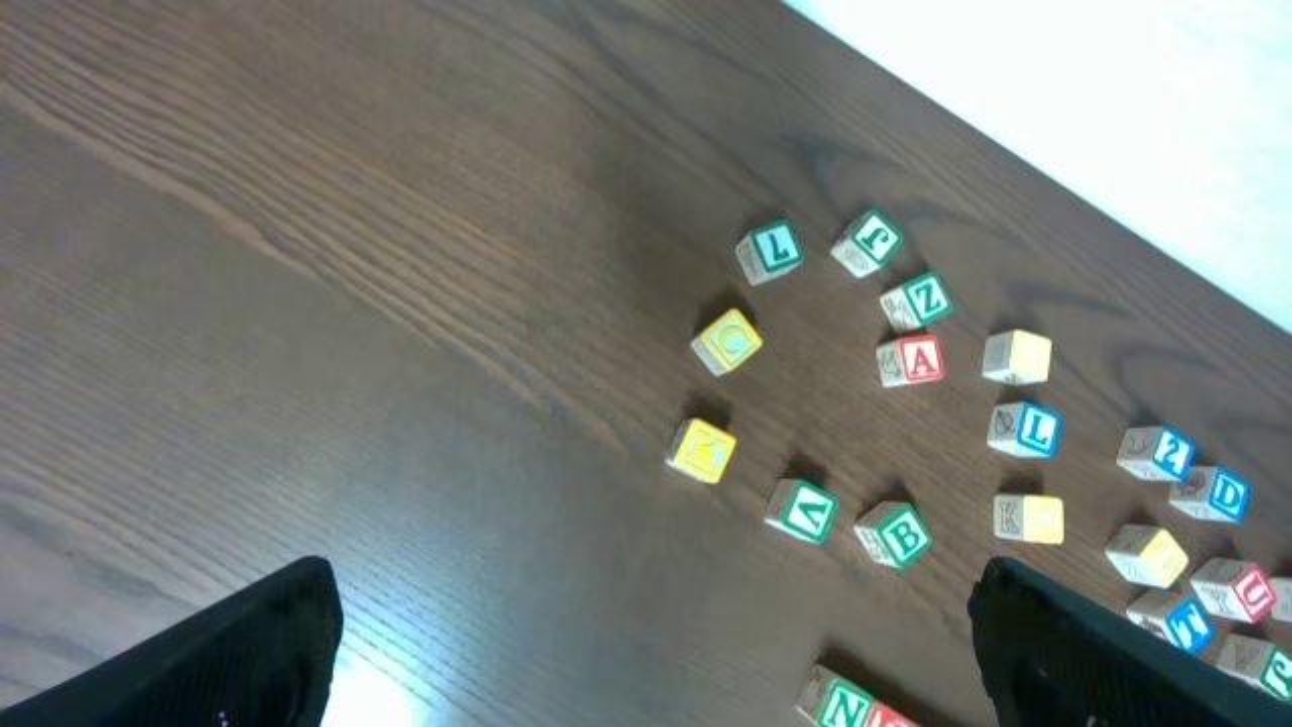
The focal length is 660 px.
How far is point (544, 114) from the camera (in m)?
0.444
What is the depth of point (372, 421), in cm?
39.5
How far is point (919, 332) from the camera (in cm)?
47.1
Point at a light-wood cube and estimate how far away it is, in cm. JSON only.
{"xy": [1145, 554], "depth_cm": 44.6}
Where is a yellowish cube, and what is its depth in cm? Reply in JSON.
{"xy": [1016, 356], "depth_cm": 44.9}
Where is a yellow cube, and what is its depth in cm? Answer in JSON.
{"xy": [701, 447], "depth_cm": 39.9}
